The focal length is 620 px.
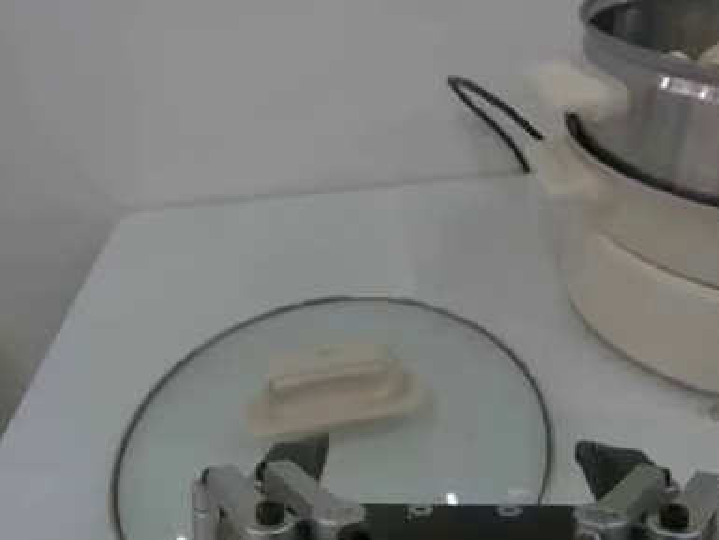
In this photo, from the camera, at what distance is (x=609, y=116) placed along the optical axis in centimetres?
36.6

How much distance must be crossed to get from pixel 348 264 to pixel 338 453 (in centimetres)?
22.0

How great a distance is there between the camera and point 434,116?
661mm

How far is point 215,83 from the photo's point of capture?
641 mm

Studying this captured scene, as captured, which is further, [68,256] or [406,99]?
[68,256]

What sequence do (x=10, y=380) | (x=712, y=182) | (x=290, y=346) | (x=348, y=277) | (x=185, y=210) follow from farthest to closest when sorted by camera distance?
(x=10, y=380) > (x=185, y=210) > (x=348, y=277) > (x=290, y=346) > (x=712, y=182)

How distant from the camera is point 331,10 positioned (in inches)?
23.78

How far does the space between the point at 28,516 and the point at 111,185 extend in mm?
395

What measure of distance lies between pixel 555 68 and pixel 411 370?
23.2 cm

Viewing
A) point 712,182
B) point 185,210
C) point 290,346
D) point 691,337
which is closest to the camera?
point 712,182

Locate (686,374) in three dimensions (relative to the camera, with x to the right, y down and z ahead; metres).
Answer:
(0.224, 0.071, 0.396)

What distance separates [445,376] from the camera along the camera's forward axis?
0.438m

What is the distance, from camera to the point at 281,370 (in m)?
0.399

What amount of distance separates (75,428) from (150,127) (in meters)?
0.338

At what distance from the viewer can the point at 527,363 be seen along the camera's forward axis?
44.9cm

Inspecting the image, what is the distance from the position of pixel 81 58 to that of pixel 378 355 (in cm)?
44.2

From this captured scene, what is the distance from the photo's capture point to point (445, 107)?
2.155 ft

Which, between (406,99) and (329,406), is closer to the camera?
(329,406)

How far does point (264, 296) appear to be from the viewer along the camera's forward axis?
54.9 cm

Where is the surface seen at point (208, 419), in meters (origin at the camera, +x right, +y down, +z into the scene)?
(-0.103, 0.103, 0.431)

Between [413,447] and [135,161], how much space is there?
1.503 feet

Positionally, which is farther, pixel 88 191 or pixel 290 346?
pixel 88 191

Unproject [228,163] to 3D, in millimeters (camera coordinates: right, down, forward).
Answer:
(-139, -114, 686)
